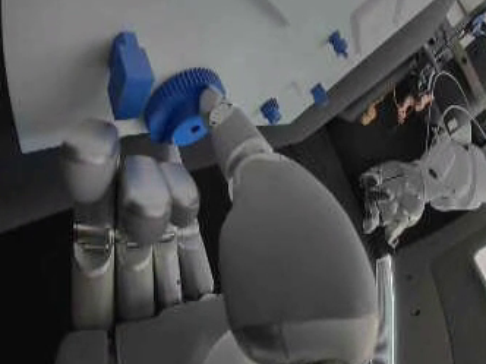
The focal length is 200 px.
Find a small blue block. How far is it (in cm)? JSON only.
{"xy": [132, 73], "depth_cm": 6.5}
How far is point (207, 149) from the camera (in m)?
0.28
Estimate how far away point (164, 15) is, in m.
0.07
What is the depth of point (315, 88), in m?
0.25
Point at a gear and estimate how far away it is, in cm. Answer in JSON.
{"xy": [180, 105], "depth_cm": 12.6}
